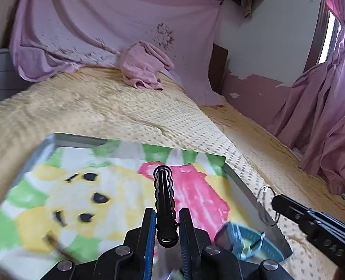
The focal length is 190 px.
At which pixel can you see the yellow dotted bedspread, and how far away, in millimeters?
(96, 105), 540 millimeters

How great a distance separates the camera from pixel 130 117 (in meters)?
0.555

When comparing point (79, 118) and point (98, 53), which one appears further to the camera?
point (98, 53)

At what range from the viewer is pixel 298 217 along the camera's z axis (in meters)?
0.144

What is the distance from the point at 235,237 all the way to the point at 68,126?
358 millimetres

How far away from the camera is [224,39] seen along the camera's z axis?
1627mm

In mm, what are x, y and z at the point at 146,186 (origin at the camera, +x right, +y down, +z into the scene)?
(-40, 72, 285)

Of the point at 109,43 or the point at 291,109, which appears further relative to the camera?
the point at 109,43

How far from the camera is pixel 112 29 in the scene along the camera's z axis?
1.209m

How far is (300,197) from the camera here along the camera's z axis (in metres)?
0.548

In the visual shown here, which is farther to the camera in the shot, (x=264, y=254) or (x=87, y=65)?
(x=87, y=65)

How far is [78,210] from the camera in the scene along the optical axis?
19.6 centimetres

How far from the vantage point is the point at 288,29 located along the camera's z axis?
1.058 meters

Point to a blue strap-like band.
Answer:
(250, 244)

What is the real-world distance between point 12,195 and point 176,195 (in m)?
0.234

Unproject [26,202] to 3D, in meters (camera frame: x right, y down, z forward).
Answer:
(-0.167, 0.066, 0.160)

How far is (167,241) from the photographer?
4.00 inches

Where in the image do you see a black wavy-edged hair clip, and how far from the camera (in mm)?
(164,198), 124 mm

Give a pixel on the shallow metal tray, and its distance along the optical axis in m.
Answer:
(242, 193), 0.327 m

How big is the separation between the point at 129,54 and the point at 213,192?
1053 mm

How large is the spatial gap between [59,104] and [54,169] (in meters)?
0.317
